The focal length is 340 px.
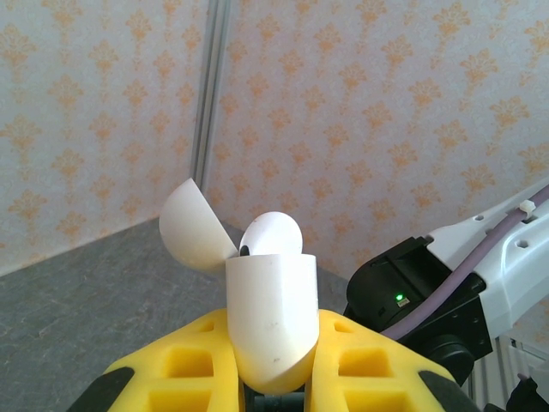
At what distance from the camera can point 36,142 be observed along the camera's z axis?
544 millimetres

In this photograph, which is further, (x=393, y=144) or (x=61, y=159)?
(x=393, y=144)

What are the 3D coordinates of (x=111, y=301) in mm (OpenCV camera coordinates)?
(-254, 152, 538)

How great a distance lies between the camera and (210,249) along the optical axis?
0.077 meters

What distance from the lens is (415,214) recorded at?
2.261ft

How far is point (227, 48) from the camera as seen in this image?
2.609 ft

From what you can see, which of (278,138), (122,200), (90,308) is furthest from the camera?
(278,138)

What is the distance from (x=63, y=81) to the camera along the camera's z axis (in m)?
0.547

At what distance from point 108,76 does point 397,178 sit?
589 millimetres

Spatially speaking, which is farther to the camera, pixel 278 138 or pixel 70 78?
pixel 278 138

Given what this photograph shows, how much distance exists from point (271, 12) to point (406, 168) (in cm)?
43.9

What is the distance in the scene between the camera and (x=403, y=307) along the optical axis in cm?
20.4

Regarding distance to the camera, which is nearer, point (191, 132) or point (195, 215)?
point (195, 215)

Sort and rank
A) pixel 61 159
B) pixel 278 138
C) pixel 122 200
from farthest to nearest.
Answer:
pixel 278 138, pixel 122 200, pixel 61 159

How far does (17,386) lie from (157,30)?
62.7cm

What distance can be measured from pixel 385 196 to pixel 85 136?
1.967ft

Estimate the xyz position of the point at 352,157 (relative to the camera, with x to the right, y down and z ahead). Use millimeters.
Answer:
(175, -106, 723)

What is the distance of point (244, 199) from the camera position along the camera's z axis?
2.915ft

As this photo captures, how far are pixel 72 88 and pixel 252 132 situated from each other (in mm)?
390

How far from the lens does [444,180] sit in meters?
0.649

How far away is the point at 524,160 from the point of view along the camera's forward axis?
58.2cm

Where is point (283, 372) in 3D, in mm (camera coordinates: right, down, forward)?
(3, 33, 66)

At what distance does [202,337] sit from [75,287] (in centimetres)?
57.8
